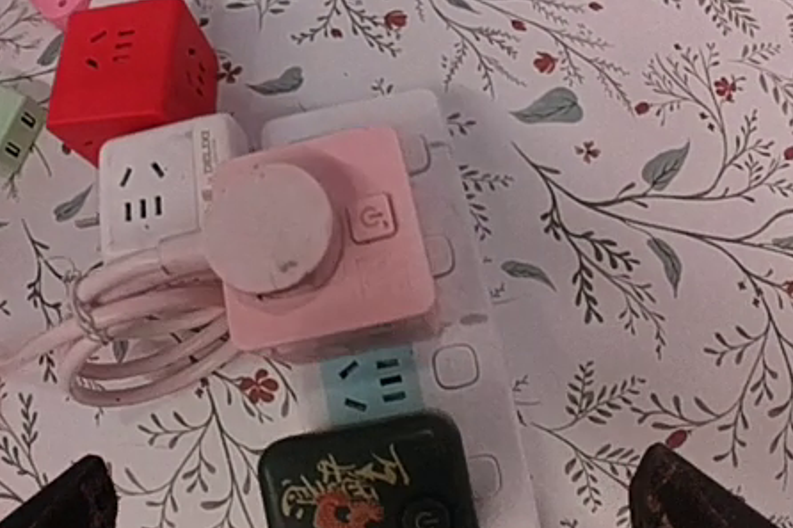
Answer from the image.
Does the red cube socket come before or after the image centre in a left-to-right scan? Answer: Before.
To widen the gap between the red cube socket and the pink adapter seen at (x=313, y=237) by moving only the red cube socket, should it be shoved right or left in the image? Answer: Left.
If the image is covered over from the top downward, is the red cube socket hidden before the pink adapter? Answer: Yes.
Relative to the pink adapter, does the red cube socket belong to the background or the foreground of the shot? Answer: The background.
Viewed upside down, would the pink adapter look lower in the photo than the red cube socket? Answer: No.
